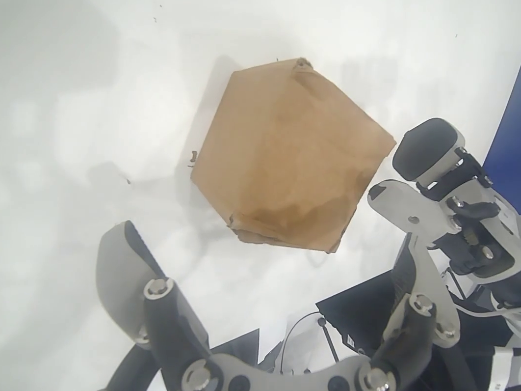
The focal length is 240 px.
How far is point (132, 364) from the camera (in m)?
0.072
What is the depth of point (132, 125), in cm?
13.7
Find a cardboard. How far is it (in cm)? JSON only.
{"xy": [288, 158], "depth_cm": 11.2}
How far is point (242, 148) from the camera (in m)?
0.118
